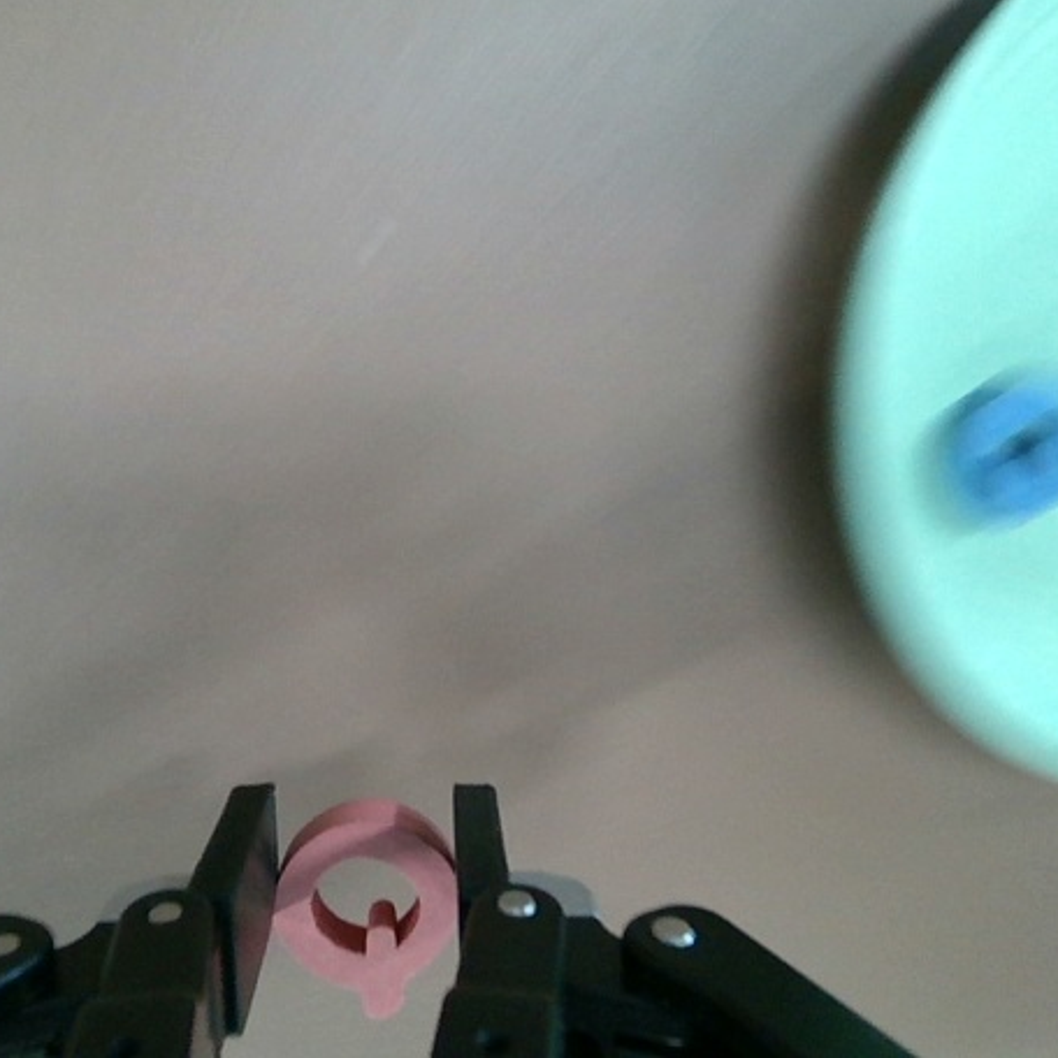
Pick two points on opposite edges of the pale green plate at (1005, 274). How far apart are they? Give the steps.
Real span ≈ 15.4 cm
Edge pixels: (996, 10), (996, 750)
Apparent span = 750 - 10 = 740 px
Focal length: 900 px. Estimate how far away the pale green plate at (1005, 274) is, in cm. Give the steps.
Distance = focal length · real span / apparent span = 900 · 15.4 / 740 = 18.7 cm
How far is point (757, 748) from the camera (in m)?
0.214
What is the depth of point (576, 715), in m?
0.208
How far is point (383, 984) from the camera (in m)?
0.156
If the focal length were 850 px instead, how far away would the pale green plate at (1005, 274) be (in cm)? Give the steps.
Distance = focal length · real span / apparent span = 850 · 15.4 / 740 = 17.7 cm
